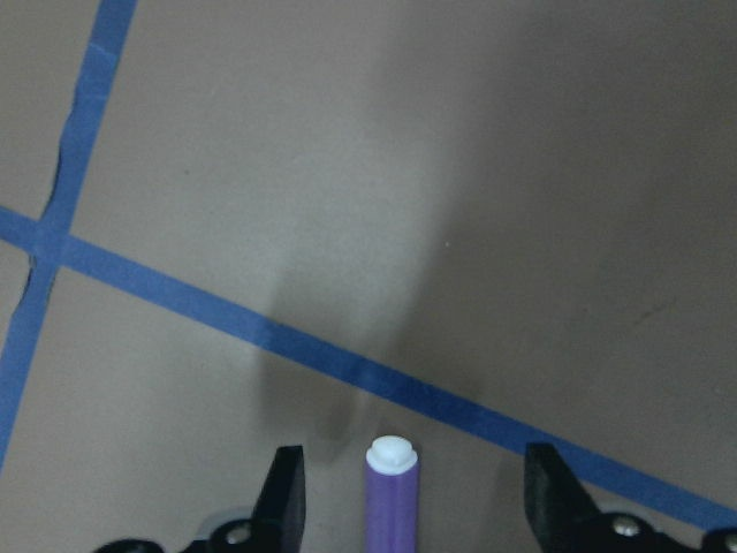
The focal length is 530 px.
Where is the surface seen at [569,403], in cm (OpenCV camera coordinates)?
(5.9, 3.8, 16.1)

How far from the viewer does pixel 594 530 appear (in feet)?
0.368

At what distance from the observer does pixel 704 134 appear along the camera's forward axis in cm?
14.3

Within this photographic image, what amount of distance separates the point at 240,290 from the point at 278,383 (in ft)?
0.101

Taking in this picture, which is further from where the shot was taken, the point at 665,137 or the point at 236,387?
the point at 236,387

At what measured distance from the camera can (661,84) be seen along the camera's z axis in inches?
5.57

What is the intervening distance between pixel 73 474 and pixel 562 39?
0.199 m

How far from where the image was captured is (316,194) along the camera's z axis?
15.3 cm

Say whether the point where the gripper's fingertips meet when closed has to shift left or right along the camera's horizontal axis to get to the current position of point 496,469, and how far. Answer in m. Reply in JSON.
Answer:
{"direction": "right", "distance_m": 0.027}

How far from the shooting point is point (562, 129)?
0.145 metres

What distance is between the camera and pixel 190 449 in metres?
0.171

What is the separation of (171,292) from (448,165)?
90mm

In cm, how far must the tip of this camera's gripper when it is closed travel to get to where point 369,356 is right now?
3.6

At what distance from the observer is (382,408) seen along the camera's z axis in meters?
0.165

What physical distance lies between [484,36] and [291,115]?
0.056 metres

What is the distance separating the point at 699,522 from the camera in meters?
0.165

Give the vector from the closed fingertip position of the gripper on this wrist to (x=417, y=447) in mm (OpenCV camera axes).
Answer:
(2, -5, 6)

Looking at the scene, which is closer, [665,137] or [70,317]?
[665,137]

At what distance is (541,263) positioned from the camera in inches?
6.02

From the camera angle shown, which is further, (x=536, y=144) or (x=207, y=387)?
(x=207, y=387)

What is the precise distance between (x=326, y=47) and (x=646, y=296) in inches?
4.48

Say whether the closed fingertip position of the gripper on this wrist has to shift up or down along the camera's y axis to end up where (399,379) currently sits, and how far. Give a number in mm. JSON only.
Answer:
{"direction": "up", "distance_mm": 27}

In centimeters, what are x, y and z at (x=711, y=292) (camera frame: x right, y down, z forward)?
(9.6, 0.4, 15.1)

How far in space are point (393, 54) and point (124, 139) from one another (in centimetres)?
8.0

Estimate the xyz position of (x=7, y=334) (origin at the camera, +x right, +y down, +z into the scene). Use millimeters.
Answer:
(-115, 18, 167)
